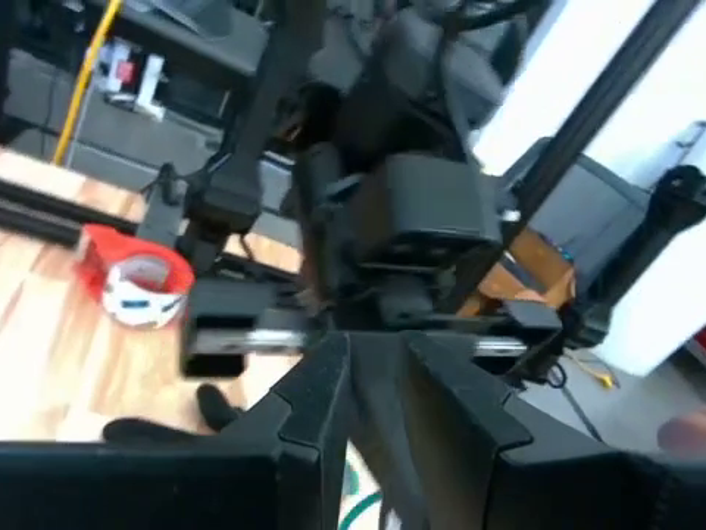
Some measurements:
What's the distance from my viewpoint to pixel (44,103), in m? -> 2.308 m.
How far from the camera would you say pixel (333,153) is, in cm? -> 26.1 cm.
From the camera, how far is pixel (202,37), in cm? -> 84.3 cm.
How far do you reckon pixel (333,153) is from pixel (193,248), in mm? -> 382 mm.
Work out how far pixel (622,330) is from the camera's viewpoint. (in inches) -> 113.6 in.
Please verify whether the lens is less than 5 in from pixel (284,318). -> No.
